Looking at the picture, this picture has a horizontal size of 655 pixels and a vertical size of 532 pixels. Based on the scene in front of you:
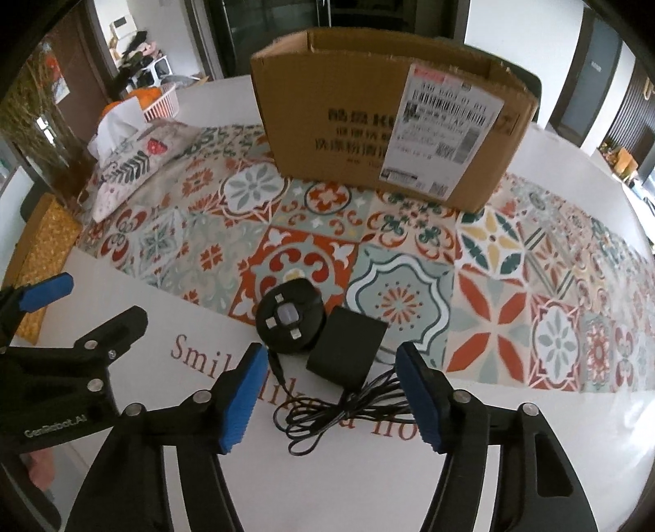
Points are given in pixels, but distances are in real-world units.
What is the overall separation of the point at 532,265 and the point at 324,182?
0.835ft

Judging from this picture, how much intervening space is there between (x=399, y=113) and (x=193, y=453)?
9.18 inches

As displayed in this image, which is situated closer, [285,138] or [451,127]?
[451,127]

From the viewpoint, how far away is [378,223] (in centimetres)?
24.0

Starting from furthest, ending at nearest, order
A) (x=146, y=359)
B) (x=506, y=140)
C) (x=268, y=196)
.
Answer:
(x=268, y=196)
(x=146, y=359)
(x=506, y=140)

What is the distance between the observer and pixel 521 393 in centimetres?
16.2

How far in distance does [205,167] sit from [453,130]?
1.034ft

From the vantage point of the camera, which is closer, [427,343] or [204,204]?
[427,343]

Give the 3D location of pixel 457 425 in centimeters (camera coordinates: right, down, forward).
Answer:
(4.0, 4.5, 6.3)

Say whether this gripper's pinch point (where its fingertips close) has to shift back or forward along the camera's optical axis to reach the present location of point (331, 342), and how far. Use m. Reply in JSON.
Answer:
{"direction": "forward", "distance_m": 0.039}

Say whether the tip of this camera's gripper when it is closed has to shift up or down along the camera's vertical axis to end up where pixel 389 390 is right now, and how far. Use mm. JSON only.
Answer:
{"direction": "down", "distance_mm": 38}

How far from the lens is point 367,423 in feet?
0.55

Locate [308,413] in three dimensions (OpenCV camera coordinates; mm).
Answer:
(-16, 96, 166)

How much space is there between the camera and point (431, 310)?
0.20 m

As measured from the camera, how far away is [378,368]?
0.18 metres

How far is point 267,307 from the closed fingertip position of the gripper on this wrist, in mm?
74

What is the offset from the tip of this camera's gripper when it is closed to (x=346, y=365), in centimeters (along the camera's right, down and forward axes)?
(0.9, 1.9, 3.1)

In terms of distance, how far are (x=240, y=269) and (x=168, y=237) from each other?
0.12m

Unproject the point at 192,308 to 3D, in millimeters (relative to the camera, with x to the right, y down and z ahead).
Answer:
(-131, 25, 213)

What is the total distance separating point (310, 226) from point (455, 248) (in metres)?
0.14

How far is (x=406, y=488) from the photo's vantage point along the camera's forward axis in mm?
141

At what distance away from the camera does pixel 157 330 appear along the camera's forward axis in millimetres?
205

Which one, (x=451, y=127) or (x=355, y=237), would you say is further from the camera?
(x=355, y=237)

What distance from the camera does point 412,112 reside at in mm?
159

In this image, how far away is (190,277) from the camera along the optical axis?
8.94 inches

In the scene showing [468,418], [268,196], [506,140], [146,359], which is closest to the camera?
[468,418]

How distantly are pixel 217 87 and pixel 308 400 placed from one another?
738 mm
